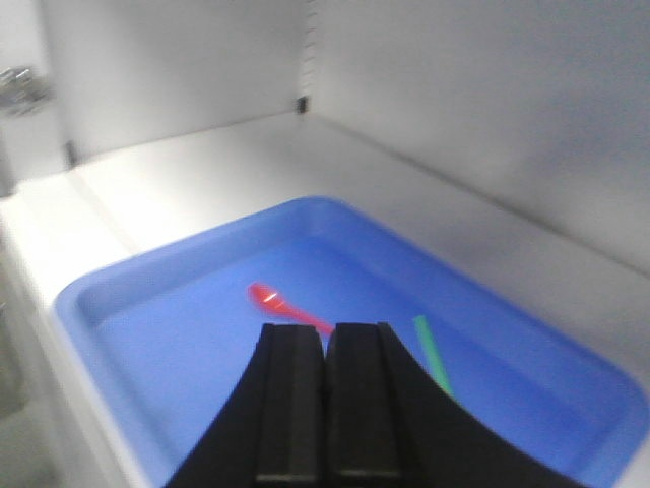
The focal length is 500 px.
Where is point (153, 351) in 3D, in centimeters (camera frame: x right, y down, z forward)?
(-11.6, 8.3, 34.5)

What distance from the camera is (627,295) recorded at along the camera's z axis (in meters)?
0.457

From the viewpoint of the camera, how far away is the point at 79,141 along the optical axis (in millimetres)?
589

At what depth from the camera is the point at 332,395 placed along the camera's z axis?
0.090 m

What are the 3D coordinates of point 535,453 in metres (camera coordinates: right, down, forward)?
(0.126, 0.134, 0.303)

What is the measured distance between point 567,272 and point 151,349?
377 mm

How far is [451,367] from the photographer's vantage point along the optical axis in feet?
1.172

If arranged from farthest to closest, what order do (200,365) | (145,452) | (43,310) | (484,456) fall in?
(43,310)
(200,365)
(145,452)
(484,456)

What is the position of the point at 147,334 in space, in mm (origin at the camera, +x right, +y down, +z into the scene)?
(-124, 75, 357)

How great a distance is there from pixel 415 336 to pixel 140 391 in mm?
196

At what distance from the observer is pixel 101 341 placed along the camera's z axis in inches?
13.74

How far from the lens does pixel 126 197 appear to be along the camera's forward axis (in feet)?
1.759

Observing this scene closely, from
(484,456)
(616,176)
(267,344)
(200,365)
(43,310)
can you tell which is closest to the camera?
(484,456)

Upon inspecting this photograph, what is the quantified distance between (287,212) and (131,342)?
0.176m

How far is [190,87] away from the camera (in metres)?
0.653

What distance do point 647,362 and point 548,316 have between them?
2.92 inches

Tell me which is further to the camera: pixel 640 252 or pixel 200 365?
pixel 640 252

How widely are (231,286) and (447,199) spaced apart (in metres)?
0.297

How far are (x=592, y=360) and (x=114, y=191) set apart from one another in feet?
1.547

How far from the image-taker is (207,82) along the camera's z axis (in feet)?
2.186

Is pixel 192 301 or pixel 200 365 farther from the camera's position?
pixel 192 301

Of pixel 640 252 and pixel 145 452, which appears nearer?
pixel 145 452

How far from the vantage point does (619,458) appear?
27.4 cm
